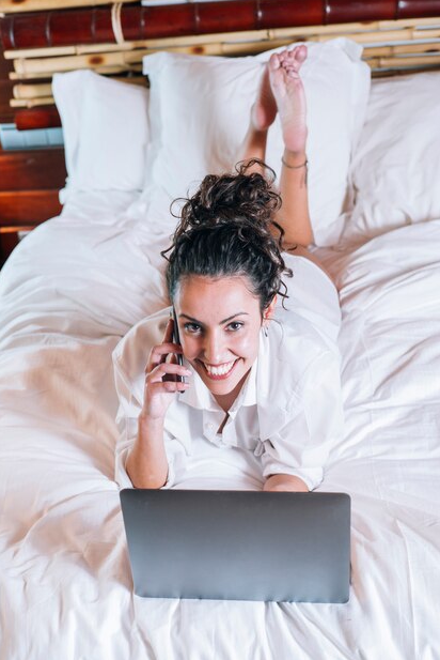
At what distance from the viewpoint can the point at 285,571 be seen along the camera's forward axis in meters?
0.92

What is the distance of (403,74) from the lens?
2298mm

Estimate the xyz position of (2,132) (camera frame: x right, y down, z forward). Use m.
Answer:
(-0.82, -0.75, 2.54)

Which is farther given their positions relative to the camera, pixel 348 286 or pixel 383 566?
pixel 348 286

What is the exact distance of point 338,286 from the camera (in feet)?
5.41

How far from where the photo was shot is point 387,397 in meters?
1.29

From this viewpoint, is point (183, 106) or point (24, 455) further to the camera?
point (183, 106)

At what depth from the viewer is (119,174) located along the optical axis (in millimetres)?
2200

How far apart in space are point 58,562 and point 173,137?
56.1 inches

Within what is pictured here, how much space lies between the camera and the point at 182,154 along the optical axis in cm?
206

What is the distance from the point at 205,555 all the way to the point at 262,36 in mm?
1797

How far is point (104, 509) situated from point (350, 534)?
403mm

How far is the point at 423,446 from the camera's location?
1.20 m

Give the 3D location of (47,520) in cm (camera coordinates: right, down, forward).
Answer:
(-28, 31, 109)

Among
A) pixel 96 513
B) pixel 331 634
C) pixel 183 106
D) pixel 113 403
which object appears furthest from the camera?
pixel 183 106

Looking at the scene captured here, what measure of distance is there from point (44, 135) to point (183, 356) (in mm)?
1713

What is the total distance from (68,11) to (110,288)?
1168 millimetres

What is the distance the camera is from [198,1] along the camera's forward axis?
7.35 feet

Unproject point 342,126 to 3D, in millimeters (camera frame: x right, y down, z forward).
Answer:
(363, -603, 1996)

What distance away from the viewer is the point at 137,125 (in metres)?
2.20

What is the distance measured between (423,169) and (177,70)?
2.68ft

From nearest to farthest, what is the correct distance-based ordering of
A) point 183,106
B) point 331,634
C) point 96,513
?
point 331,634 < point 96,513 < point 183,106

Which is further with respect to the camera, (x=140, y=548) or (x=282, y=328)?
(x=282, y=328)
